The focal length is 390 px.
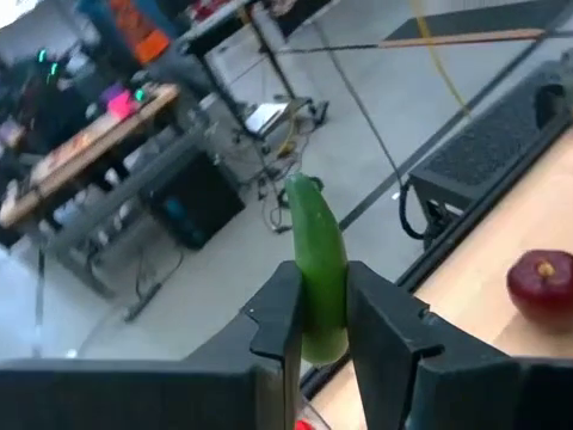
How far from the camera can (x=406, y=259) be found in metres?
1.65

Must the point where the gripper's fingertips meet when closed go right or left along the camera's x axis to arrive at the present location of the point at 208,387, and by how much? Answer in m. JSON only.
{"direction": "left", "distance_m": 0.017}

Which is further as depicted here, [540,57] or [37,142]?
[37,142]

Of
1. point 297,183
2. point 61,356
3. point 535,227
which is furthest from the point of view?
point 61,356

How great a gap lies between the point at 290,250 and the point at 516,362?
204.5 cm

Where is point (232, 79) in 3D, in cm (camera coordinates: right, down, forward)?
(-52.7, -131.5, 376.3)

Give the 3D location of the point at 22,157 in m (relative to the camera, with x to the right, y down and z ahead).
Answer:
(-1.859, -0.407, 2.695)

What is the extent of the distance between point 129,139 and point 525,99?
2.10 meters

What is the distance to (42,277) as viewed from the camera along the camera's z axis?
3.40m

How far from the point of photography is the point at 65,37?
9.427 ft

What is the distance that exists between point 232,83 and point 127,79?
1229mm

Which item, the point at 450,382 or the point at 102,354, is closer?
the point at 450,382

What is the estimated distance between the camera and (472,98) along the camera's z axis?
231.0 centimetres

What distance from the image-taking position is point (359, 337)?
8.6 centimetres

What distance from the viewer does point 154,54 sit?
9.472 feet

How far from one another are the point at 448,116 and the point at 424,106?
243mm

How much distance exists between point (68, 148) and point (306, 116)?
1771 millimetres

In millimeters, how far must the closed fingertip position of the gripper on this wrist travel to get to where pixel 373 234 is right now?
1803

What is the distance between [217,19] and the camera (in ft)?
8.78

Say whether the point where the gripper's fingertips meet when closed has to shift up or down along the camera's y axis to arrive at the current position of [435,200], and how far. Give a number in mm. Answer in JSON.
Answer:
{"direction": "up", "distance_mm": 63}

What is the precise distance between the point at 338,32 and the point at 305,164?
2.60m

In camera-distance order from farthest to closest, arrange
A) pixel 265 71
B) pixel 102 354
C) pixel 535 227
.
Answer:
pixel 265 71, pixel 102 354, pixel 535 227

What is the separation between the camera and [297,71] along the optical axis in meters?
4.20

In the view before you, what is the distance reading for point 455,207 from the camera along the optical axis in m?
1.03

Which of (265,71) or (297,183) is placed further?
(265,71)

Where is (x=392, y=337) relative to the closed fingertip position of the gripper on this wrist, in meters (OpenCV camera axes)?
(0.009, 0.001, -0.042)

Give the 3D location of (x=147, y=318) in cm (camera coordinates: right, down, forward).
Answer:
(-80.8, 60.0, 223.3)
